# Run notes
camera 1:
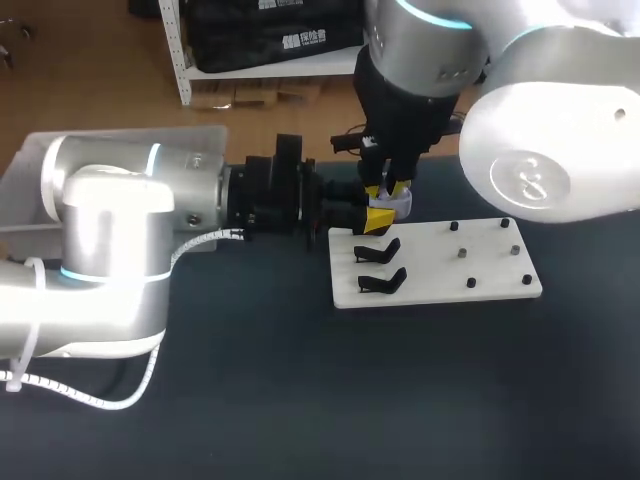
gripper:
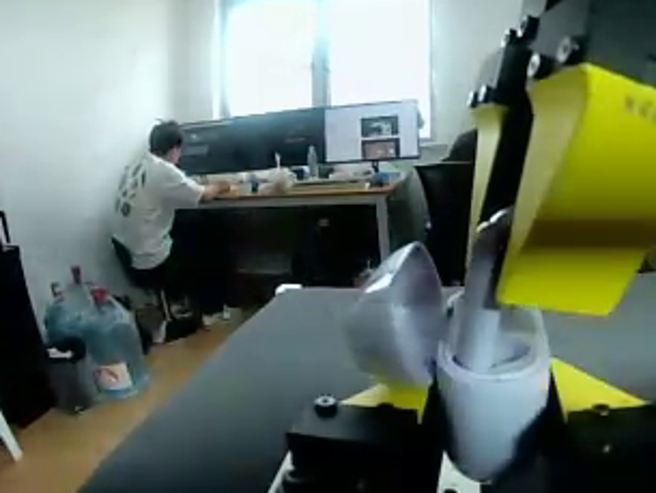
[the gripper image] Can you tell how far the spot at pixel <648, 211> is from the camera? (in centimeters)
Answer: 5.1 cm
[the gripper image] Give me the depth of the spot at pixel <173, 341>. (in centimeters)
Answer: 242.3 cm
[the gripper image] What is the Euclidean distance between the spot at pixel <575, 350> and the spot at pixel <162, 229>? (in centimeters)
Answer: 222.7 cm
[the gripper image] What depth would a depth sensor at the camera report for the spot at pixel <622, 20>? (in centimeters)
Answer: 4.1 cm
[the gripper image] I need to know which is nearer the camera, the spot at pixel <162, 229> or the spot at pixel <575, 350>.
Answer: The spot at pixel <575, 350>
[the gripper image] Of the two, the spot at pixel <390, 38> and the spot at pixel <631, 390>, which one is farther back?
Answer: The spot at pixel <390, 38>
